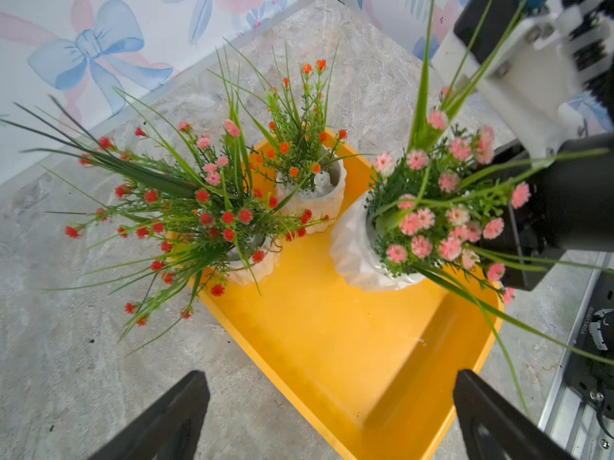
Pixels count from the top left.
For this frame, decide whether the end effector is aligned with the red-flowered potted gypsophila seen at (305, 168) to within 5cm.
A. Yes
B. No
A
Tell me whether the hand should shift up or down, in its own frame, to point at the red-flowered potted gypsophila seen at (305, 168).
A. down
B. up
B
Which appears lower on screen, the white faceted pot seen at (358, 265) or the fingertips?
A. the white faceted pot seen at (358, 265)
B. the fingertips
B
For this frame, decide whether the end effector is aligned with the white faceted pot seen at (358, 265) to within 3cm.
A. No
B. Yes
A
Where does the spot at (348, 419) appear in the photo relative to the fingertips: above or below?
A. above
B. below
B
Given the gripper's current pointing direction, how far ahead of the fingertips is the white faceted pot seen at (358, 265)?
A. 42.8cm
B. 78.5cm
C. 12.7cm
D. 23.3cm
C
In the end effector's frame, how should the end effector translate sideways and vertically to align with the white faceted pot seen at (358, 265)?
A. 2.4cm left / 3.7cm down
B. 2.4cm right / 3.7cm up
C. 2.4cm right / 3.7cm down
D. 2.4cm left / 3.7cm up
C
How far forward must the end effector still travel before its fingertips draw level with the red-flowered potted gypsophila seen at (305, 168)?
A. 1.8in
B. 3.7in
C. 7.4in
C
